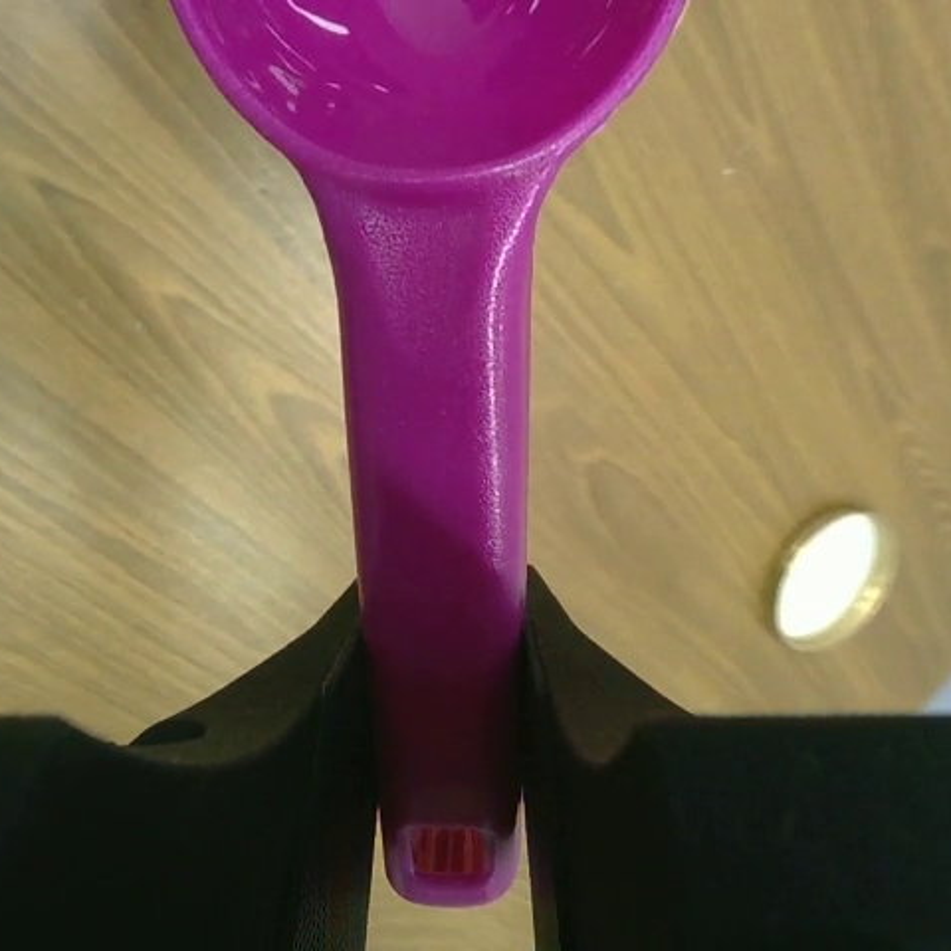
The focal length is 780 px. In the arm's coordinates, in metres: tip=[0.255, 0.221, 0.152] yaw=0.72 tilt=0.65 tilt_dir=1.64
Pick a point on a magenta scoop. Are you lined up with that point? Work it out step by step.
Magenta scoop: pixel (426, 117)
Where the gripper would land if lowered vertically: (291, 405)
Gap right in the image ≈ -0.015 m (measured parallel to the ground, though from here the point appears right of the landing spot)
Gap up in the image ≈ 0.078 m
Image right, in the arm's axes = (cos(yaw), sin(yaw)) = (cos(0.72), sin(0.72)) = (0.752, 0.659)
Image up, in the arm's axes = (-sin(yaw), cos(yaw)) = (-0.659, 0.752)
Move = gap right × image right + gap up × image up = -0.015 × (0.752, 0.659) + 0.078 × (-0.659, 0.752) = (-0.063, 0.049) m
Goal = tip + move = (0.255, 0.221) + (-0.063, 0.049) = (0.192, 0.270) m
Length of the move = √((-0.063)² + 0.049²) = 0.080 m
Lined up (within 0.02 m)? 0.080 ≥ 0.02, so no
